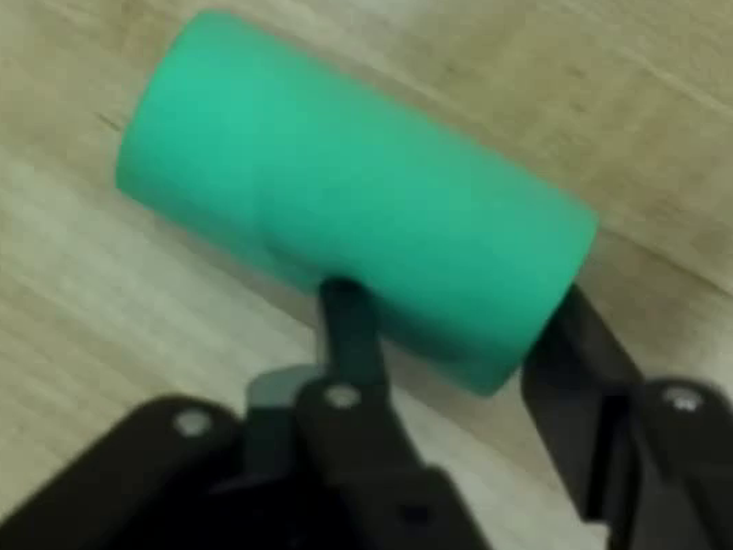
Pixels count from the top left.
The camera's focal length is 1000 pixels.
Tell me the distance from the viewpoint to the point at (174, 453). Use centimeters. 11.0 cm
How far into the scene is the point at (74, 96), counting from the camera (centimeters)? 19.9 cm
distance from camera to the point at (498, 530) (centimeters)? 20.5 cm
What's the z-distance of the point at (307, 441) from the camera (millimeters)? 117 mm
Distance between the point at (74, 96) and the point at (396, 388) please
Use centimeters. 8.8 cm
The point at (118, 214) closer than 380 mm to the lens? yes
